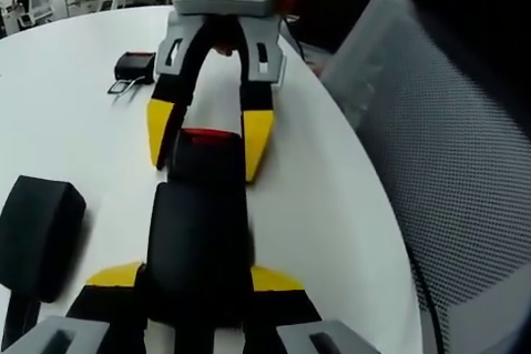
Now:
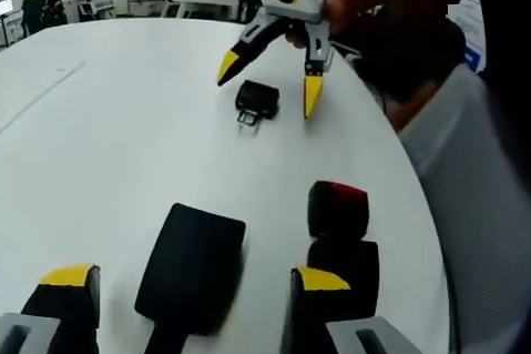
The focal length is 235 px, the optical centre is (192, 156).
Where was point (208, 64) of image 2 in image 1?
[108, 47]
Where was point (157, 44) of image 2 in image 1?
[68, 40]
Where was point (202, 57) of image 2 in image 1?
[104, 42]
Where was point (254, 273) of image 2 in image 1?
[105, 233]
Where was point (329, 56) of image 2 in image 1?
moved
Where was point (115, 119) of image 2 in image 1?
[14, 114]
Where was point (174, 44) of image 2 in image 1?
[83, 37]
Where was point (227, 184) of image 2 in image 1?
[92, 150]
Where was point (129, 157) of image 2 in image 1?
[17, 144]
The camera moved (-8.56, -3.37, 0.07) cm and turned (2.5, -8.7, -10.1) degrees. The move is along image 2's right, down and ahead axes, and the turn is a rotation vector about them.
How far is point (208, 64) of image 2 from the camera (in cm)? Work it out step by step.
Same point in image 1: (108, 47)
Lens distortion: too large to triangulate
Depth by eye ~ 38.7 cm
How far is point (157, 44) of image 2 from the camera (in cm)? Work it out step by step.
Same point in image 1: (68, 40)
Lens distortion: too large to triangulate
Depth by eye ~ 47.5 cm
